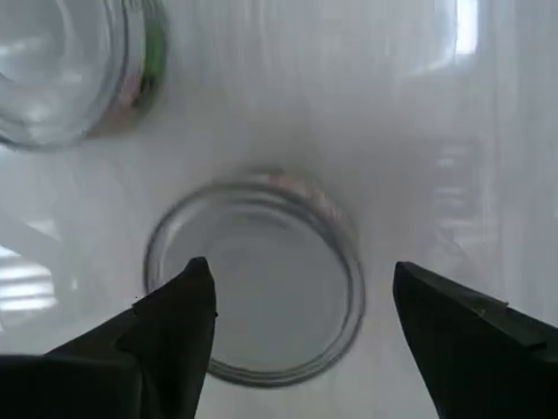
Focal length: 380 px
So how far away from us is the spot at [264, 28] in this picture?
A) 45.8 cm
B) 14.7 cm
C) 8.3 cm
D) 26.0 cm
B
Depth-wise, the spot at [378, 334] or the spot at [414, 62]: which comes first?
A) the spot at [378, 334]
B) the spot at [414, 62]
B
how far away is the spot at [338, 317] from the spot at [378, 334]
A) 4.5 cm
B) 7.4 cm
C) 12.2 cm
A
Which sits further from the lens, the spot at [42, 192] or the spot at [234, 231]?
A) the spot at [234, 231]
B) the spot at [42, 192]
B
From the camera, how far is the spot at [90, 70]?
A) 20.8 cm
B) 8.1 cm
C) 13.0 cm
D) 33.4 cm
C
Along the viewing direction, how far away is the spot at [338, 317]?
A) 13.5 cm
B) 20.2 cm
A
